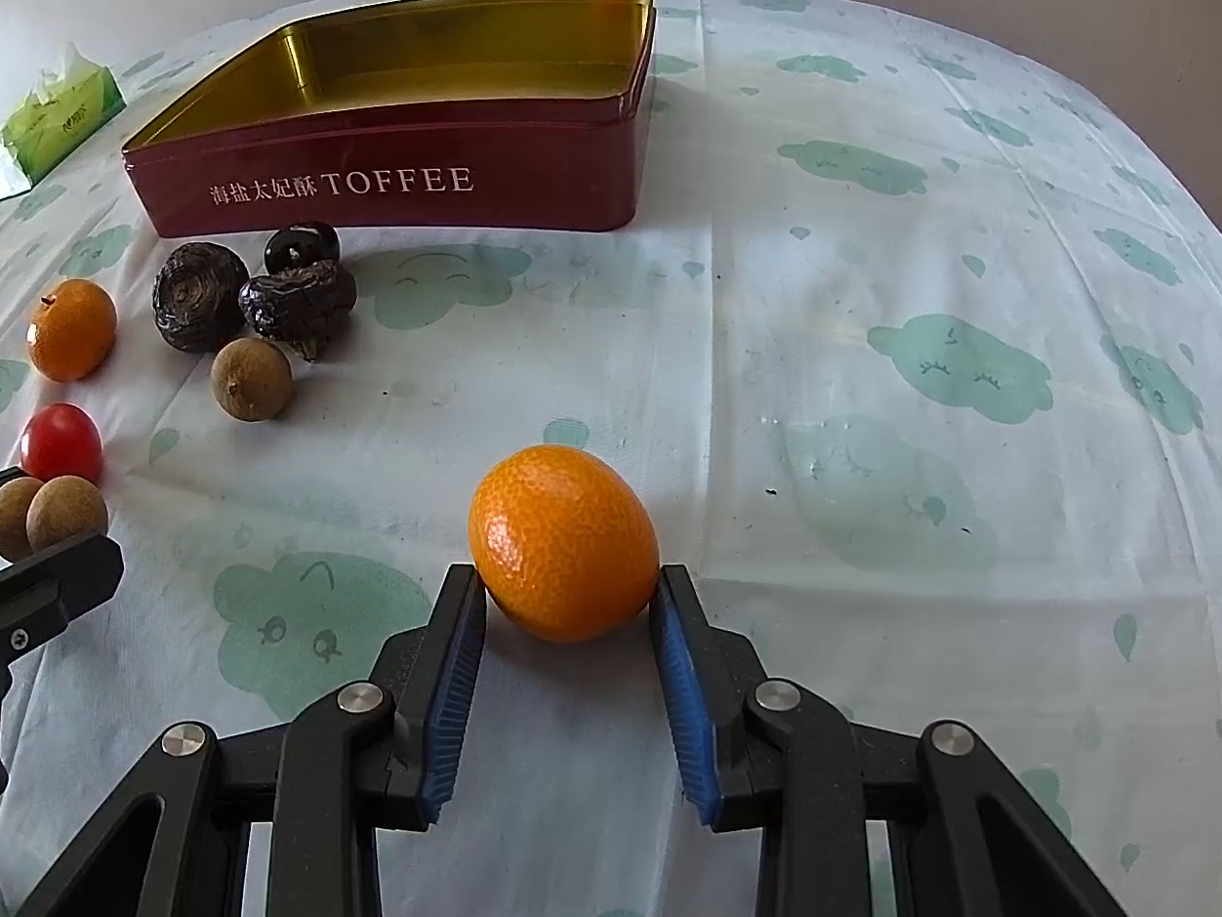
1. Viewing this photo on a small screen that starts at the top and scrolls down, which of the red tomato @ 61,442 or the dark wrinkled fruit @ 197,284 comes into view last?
the red tomato
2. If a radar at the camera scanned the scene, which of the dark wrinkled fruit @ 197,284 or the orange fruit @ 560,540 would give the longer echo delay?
the dark wrinkled fruit
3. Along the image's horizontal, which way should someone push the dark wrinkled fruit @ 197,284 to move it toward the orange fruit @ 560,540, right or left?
right
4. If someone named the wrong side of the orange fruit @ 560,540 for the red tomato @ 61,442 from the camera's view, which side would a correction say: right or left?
left
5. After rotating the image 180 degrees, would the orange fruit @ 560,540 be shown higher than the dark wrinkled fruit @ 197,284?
yes
